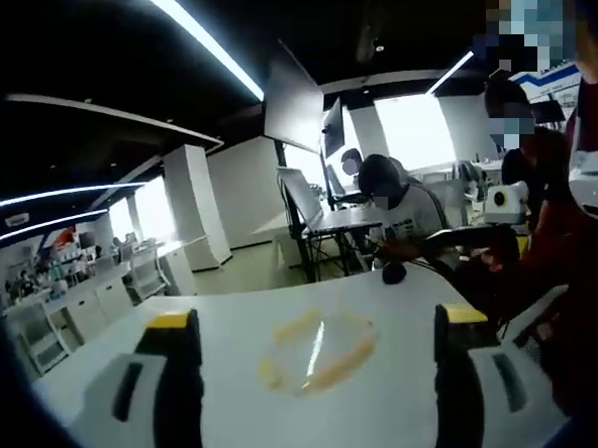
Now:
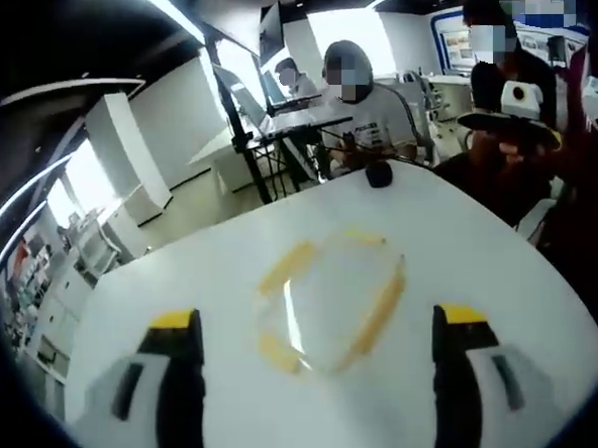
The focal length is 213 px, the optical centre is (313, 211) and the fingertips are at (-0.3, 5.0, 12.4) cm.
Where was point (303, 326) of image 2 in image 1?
[293, 363]
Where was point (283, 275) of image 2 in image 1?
[292, 332]
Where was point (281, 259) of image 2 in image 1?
[293, 322]
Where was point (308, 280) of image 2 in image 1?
[308, 337]
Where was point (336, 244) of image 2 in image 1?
[336, 320]
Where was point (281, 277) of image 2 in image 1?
[290, 333]
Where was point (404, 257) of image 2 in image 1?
[379, 335]
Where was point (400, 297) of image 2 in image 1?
[364, 359]
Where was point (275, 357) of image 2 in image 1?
[267, 380]
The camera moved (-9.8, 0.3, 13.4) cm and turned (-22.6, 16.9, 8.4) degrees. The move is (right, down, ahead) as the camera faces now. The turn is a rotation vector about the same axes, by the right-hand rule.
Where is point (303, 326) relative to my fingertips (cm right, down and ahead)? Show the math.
Match in image 1: (293, 363)
Lens distortion: too large to triangulate
Estimated depth ~ 24.1 cm
Right of the camera ~ -1.2 cm
Down from the camera ~ 14.5 cm
Offset = (right, down, depth) - fingertips = (-1.2, 14.5, 24.1) - (-0.3, 5.0, 12.4) = (-0.9, 9.5, 11.7) cm
Between the fingers? no
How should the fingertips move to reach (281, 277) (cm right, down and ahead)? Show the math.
Match in image 1: (290, 333)
Lens distortion: too large to triangulate
Estimated depth ~ 31.9 cm
Right of the camera ~ -5.0 cm
Down from the camera ~ 10.4 cm
Offset = (right, down, depth) - fingertips = (-5.0, 10.4, 31.9) - (-0.3, 5.0, 12.4) = (-4.7, 5.4, 19.5) cm
Between the fingers? no
